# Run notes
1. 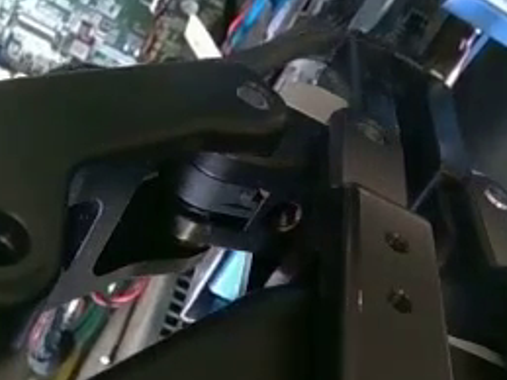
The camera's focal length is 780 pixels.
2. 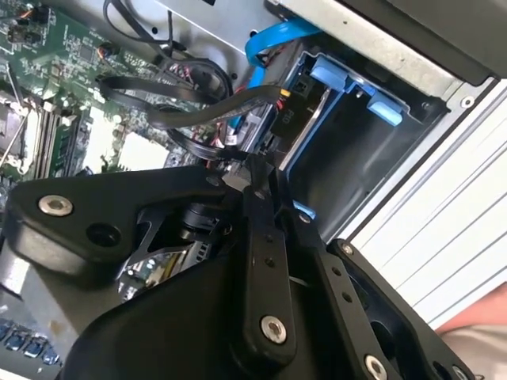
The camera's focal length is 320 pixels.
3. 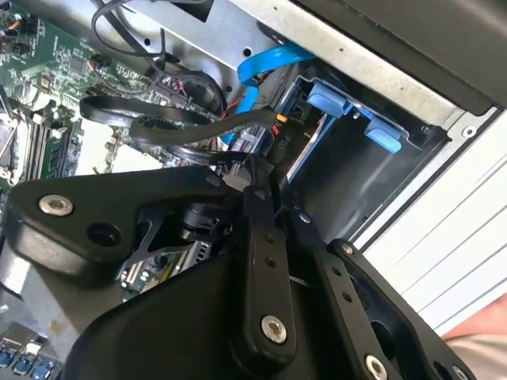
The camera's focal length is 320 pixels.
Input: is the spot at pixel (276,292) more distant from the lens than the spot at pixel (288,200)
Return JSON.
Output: {"value": false}
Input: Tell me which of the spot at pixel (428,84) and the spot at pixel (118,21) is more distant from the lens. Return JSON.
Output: {"value": "spot at pixel (118,21)"}
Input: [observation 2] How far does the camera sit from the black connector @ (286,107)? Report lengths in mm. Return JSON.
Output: {"value_mm": 154}
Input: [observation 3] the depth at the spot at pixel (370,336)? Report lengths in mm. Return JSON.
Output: {"value_mm": 74}
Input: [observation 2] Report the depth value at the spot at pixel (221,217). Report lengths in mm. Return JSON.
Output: {"value_mm": 110}
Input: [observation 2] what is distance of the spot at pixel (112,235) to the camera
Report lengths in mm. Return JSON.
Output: {"value_mm": 75}
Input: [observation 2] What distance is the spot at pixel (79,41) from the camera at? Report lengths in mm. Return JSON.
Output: {"value_mm": 284}
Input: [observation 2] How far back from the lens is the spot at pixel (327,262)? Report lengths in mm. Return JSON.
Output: {"value_mm": 96}
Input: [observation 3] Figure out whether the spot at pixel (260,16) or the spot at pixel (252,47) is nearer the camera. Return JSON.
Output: {"value": "spot at pixel (260,16)"}
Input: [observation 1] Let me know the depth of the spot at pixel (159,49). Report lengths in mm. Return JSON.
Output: {"value_mm": 308}
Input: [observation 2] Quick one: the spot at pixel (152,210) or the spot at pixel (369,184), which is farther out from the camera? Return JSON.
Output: {"value": "spot at pixel (369,184)"}
